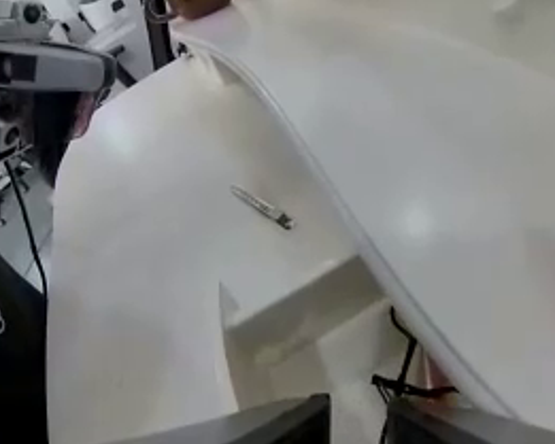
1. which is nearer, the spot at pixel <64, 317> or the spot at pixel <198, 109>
the spot at pixel <64, 317>
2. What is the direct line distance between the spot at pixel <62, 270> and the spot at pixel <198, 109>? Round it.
approximately 27 centimetres
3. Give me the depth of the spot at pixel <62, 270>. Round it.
approximately 34 centimetres
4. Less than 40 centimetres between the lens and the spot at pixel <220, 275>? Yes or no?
yes
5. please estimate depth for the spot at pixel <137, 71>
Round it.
approximately 148 centimetres
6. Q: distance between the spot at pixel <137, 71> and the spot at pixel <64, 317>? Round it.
approximately 151 centimetres
